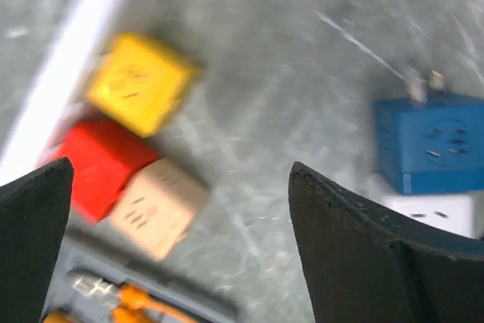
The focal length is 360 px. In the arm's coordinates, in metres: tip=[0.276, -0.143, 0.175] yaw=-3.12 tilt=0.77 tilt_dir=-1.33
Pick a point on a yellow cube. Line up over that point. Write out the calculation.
Yellow cube: at (143, 79)
Going straight down, the gripper lands at: (230, 117)
Error right in the image ≈ -0.058 m
Error up in the image ≈ 0.033 m
Image right, in the arm's axes = (cos(yaw), sin(yaw)) = (cos(-3.12), sin(-3.12)) = (-1.000, -0.022)
Image up, in the arm's axes = (-sin(yaw), cos(yaw)) = (0.022, -1.000)
Move = error right · image right + error up · image up = -0.058 · (-1.000, -0.022) + 0.033 · (0.022, -1.000) = (0.059, -0.032) m
Goal = tip + move = (0.276, -0.143) + (0.059, -0.032) = (0.335, -0.175) m
Length of the move = √(0.059² + (-0.032)²) = 0.067 m
Lined up already (within 0.02 m)? 0.067 ≥ 0.02, so no
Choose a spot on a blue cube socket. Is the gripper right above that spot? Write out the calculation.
Blue cube socket: at (434, 134)
Going straight down, the gripper lands at: (230, 117)
Error right in the image ≈ 0.140 m
Error up in the image ≈ 0.001 m
Image right, in the arm's axes = (cos(yaw), sin(yaw)) = (cos(-3.12), sin(-3.12)) = (-1.000, -0.022)
Image up, in the arm's axes = (-sin(yaw), cos(yaw)) = (0.022, -1.000)
Move = error right · image right + error up · image up = 0.140 · (-1.000, -0.022) + 0.001 · (0.022, -1.000) = (-0.140, -0.004) m
Goal = tip + move = (0.276, -0.143) + (-0.140, -0.004) = (0.136, -0.147) m
Length of the move = √((-0.140)² + (-0.004)²) = 0.140 m
Lined up (within 0.02 m)? 0.140 ≥ 0.02, so no
